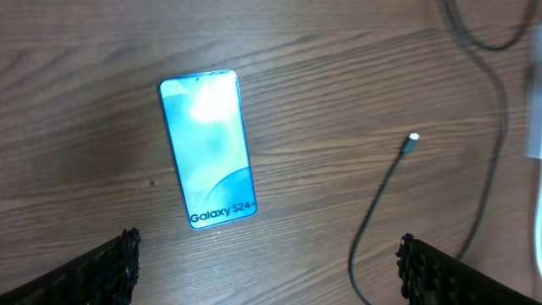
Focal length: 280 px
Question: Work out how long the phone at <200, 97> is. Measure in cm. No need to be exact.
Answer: 16 cm

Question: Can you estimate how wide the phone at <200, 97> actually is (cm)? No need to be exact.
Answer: 7 cm

